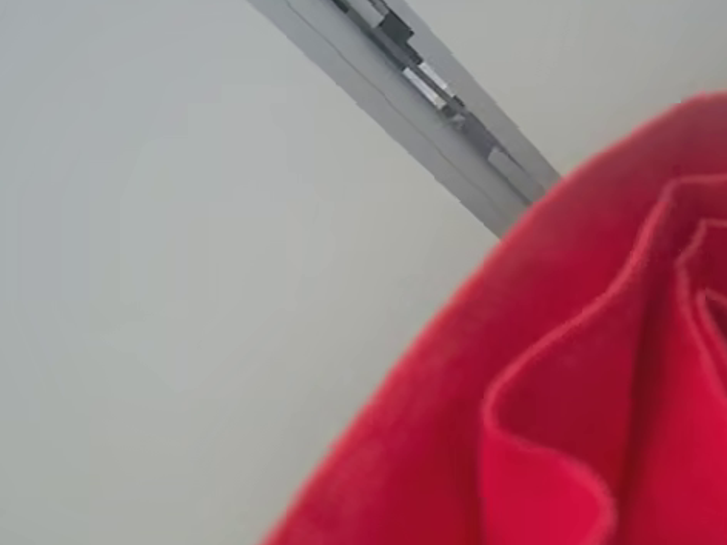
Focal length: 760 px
Question: I need the actual distance from the spot at pixel (461, 2) to the spot at pixel (71, 230), not the on-screen one.
Answer: approx. 36.9cm

Question: How far is the spot at pixel (193, 468) from me, looking through this camera?
Answer: approx. 84.2cm

Question: How far off is the spot at pixel (245, 128) from whoever took this picture?
Answer: approx. 63.3cm

Question: How far does the spot at pixel (461, 2) lie from the point of view of this shot?
Answer: approx. 55.3cm

